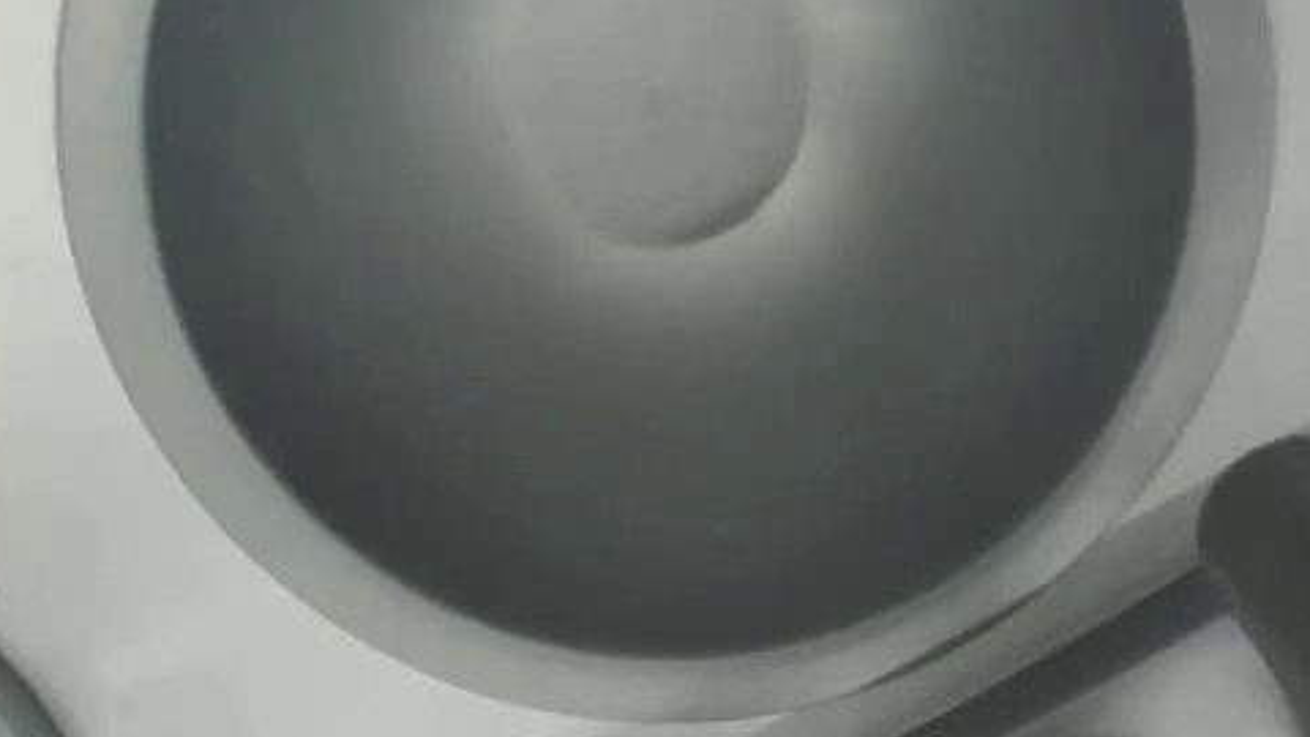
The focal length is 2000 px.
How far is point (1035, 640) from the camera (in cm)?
31.8
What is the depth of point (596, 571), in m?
0.301
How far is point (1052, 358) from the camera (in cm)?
28.9
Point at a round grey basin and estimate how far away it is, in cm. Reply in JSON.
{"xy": [667, 118], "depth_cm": 29.8}
